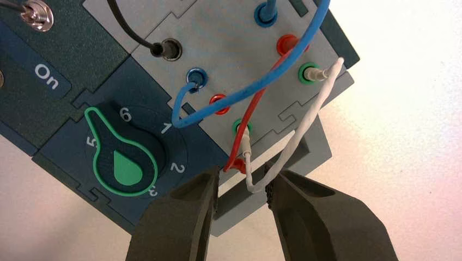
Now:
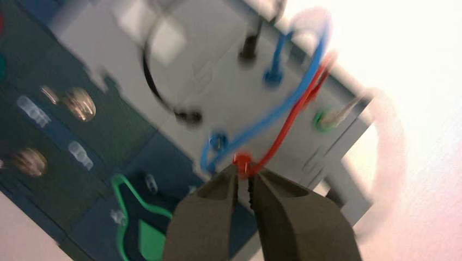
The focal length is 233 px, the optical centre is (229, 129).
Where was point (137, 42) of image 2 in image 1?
out of view
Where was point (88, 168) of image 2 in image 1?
[52, 87]
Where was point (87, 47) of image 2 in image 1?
out of view
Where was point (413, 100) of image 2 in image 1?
[408, 54]
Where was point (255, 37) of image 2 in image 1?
out of view
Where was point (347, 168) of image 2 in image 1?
[321, 121]
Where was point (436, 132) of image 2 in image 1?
[415, 90]
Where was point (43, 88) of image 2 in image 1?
out of view
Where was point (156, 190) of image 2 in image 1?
[128, 117]
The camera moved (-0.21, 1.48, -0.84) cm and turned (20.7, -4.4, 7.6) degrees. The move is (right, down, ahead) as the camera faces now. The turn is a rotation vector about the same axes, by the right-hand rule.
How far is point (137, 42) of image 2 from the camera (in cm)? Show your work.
In image 1: out of view, so can't triangulate
Depth ≈ 16.3 cm
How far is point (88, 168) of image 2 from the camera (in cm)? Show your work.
In image 1: (52, 87)
Lens distortion: small
With the camera's turn undone = (52, 87) rotated by (-20.7, 4.4, -7.6) degrees = (78, 194)
Shift in y = 194 − 168 = 26 px
Pixels from centre = 194 − 129 = 65 px
Depth = (focal length × move down − pixels from centre × move ahead) ÷ shift = (233 × 1.48 − 65 × (-0.84)) ÷ 26 = (344.84 − (-54.6)) ÷ 26 = 399.44 ÷ 26 = 15.4 cm
